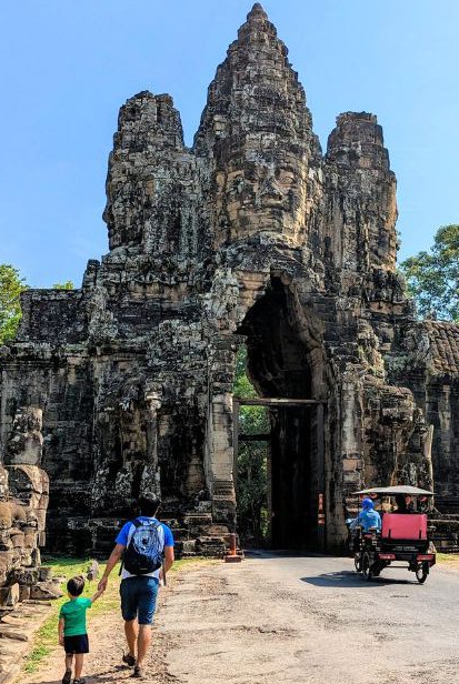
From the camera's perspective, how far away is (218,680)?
6755 millimetres

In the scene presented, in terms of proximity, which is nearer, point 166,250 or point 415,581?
point 415,581

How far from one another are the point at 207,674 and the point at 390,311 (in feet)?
81.5

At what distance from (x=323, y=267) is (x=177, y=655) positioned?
19910 millimetres

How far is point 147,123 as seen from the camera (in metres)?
31.2

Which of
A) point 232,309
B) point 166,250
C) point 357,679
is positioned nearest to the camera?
point 357,679

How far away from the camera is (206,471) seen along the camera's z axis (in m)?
22.1

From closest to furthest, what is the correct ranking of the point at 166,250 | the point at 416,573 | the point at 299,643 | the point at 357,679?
1. the point at 357,679
2. the point at 299,643
3. the point at 416,573
4. the point at 166,250

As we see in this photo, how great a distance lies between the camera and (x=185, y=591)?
13.3 m

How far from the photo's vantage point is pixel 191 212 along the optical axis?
29.8 metres

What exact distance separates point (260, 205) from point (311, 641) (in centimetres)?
2004

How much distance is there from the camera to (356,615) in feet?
32.9

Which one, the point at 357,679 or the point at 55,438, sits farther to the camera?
the point at 55,438

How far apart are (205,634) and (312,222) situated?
2175 centimetres

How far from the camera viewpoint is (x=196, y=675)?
6.97m

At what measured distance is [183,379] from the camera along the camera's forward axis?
74.5 ft

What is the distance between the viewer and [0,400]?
1043 inches

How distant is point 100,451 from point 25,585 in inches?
440

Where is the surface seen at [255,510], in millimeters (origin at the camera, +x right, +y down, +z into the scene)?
(1223, 8073, 41832)

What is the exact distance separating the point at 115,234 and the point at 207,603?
806 inches

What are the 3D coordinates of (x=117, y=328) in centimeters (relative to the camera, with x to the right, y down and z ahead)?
(-336, -42, 2595)

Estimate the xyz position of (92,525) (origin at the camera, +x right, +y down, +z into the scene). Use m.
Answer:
(-3.28, 4.42, 20.86)

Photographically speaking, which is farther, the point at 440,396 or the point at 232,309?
the point at 440,396
